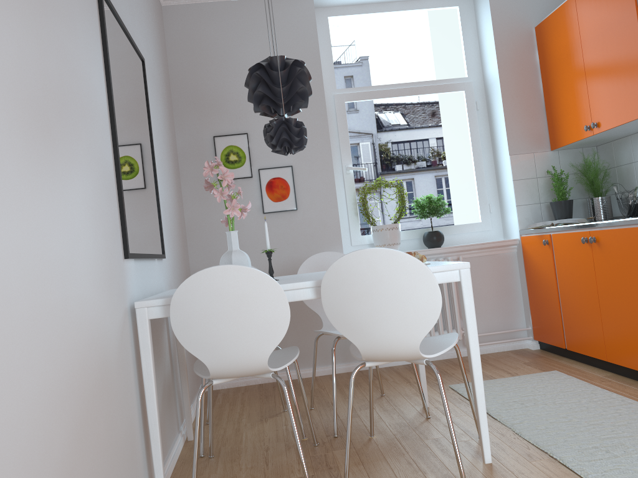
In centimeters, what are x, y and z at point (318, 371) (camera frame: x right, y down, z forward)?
(11, 98, 391)

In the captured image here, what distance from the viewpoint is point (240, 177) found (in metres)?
3.94

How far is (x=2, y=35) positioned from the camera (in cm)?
120

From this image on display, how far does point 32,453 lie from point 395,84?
12.3 feet

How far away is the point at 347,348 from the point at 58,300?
283 cm

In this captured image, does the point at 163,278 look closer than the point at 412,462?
No

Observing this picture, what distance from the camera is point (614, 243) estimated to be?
2.95 metres

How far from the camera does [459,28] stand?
4335 mm

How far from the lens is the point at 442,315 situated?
4.00 meters

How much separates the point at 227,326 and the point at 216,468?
79 centimetres

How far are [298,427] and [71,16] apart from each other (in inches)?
83.0

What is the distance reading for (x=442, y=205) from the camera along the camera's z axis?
156 inches

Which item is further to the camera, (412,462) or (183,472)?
(183,472)

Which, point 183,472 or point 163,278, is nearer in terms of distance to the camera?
point 183,472

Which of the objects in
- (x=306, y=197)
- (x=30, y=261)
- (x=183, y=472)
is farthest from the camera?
(x=306, y=197)

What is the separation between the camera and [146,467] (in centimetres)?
204

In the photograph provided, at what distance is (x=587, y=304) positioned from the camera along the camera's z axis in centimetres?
325

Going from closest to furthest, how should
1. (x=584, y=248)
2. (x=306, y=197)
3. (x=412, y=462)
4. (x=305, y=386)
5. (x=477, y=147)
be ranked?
1. (x=412, y=462)
2. (x=584, y=248)
3. (x=305, y=386)
4. (x=306, y=197)
5. (x=477, y=147)

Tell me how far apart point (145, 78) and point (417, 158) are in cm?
218

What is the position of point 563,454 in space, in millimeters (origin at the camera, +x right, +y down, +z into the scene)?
(992, 841, 2097)

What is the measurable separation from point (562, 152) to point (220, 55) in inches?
102

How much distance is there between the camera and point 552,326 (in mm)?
3682

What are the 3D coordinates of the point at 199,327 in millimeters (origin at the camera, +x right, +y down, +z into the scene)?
(-372, 339, 1986)
